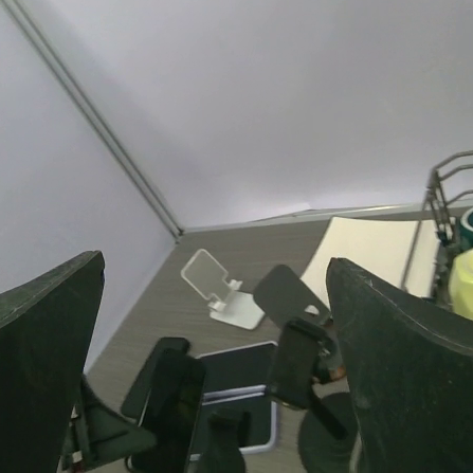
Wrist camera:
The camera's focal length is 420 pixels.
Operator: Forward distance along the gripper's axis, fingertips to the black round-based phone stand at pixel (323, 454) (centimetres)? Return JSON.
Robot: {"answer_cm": 1.2}
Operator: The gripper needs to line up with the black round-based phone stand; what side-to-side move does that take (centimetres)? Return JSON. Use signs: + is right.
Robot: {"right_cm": 11.8}
